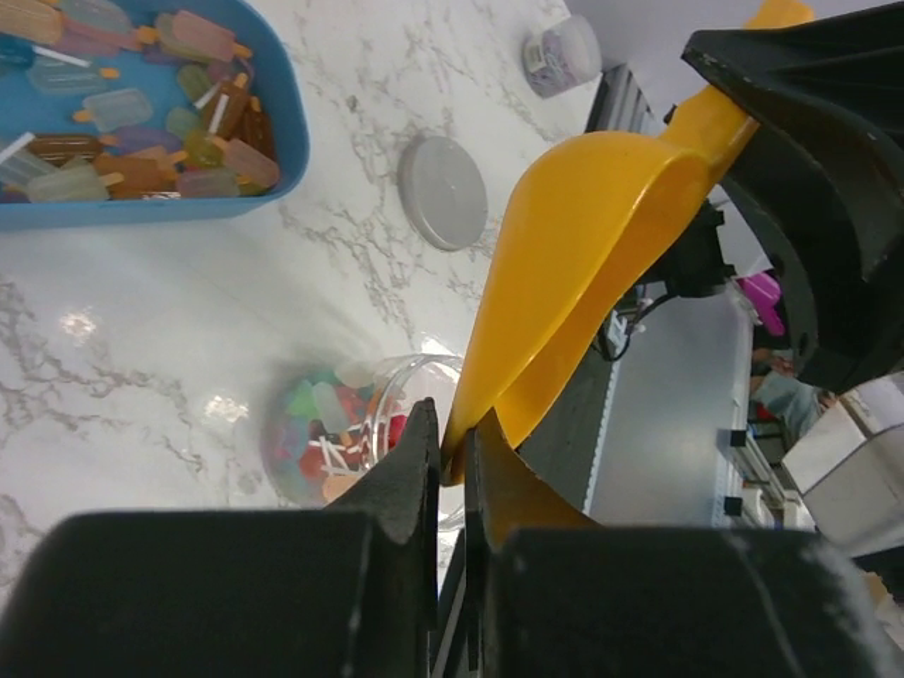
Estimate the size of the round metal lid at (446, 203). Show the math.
Real size ≈ 8.3 cm
Opposite edges: (424, 137), (461, 247)
Size in the image = √((461 − 424)² + (247 − 137)²) = 116 px
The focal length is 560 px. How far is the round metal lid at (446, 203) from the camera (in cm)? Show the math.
Depth = focal length × real size ÷ size in the image = 560 × 8.3 ÷ 116 = 40.1 cm
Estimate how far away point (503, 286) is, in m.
0.130
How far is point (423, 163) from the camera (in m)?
0.395
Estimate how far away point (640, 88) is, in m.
0.750
